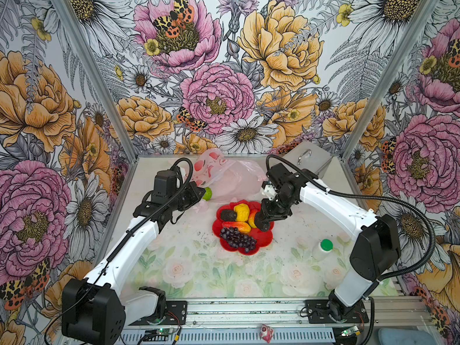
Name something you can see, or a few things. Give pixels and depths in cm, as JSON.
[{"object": "dark purple grapes", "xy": [235, 238], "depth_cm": 87.6}, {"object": "dark avocado", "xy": [227, 215], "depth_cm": 90.9}, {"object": "white bottle green cap", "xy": [322, 249], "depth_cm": 80.4}]
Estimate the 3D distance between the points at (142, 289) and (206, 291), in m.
0.24
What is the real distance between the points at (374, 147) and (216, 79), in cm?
79.4
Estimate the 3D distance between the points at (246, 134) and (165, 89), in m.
0.45
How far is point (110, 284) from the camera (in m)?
0.41
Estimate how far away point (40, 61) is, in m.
0.67
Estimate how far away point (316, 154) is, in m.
1.03
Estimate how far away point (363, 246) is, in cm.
46.5
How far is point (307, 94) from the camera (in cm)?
101.5
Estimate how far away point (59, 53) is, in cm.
75.6
